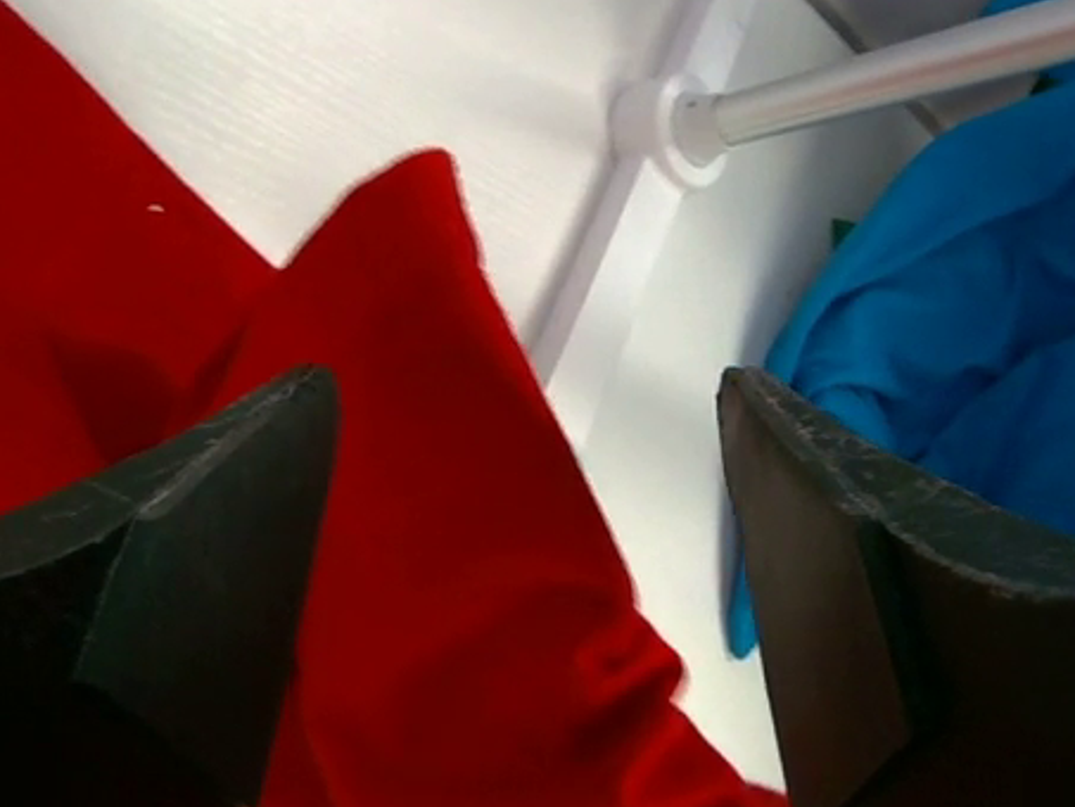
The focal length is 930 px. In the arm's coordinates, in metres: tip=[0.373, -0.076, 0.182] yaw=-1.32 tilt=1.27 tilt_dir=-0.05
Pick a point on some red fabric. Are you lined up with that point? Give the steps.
Red fabric: at (24, 304)
Where the gripper would land if it went straight down: (138, 448)
Gap right in the picture ≈ -0.037 m
Gap up in the picture ≈ 0.035 m
Picture right, in the arm's axes = (cos(yaw), sin(yaw)) = (cos(-1.32), sin(-1.32)) = (0.248, -0.969)
Picture up, in the arm's axes = (-sin(yaw), cos(yaw)) = (0.969, 0.248)
Move = gap right × picture right + gap up × picture up = -0.037 × (0.248, -0.969) + 0.035 × (0.969, 0.248) = (0.025, 0.045) m
Target = tip + move = (0.373, -0.076) + (0.025, 0.045) = (0.398, -0.031) m
Length of the move = √(0.025² + 0.045²) = 0.051 m
Lined up (within 0.02 m)? 0.051 ≥ 0.02, so no
